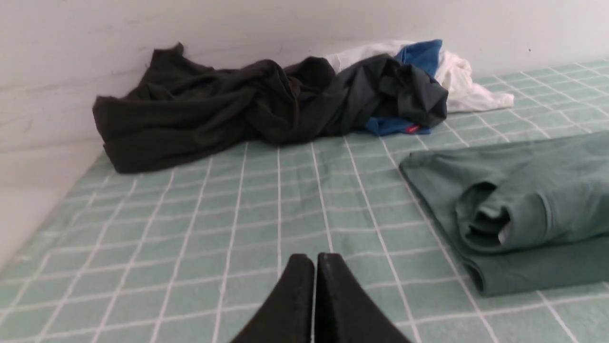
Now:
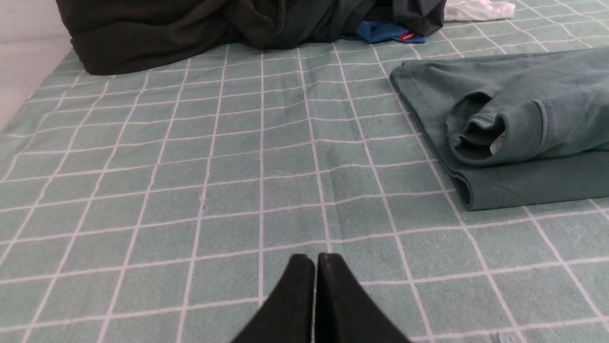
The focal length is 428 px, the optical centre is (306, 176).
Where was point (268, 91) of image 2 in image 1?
[284, 184]
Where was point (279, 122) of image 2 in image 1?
[295, 213]
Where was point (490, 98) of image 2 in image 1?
[496, 187]
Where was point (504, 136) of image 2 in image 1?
[510, 226]
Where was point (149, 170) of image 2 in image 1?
[172, 263]
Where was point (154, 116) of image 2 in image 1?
[178, 210]
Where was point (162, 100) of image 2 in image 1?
[186, 195]
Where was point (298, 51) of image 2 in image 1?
[311, 145]
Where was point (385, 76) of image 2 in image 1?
[394, 166]
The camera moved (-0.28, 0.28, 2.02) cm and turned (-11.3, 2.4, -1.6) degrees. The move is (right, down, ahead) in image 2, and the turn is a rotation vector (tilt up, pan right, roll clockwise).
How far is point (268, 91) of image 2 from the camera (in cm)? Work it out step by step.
Same point in image 1: (284, 184)
Lens distortion: small
Corrected for the turn = (284, 184) rotated by (11.3, -2.4, 1.6) degrees = (266, 98)
Shift in y = 98 − 91 = 7 px, too small to triangulate
Depth by eye ≈ 49.0 cm
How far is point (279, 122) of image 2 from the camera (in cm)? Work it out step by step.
Same point in image 1: (295, 213)
Lens distortion: small
Corrected for the turn = (295, 213) rotated by (11.3, -2.4, 1.6) degrees = (277, 128)
Shift in y = 128 − 122 = 6 px, too small to triangulate
Depth by eye ≈ 43.3 cm
